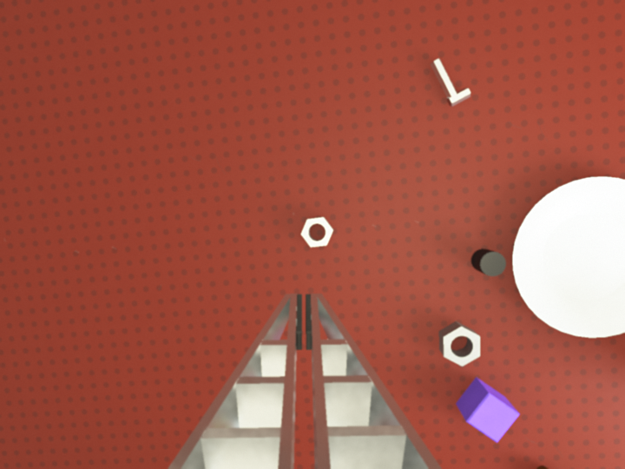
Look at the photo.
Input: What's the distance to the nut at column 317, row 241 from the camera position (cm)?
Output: Around 35.0 centimetres
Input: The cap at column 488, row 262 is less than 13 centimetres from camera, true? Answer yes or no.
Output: No
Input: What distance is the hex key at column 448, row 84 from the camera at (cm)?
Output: Around 33.7 centimetres
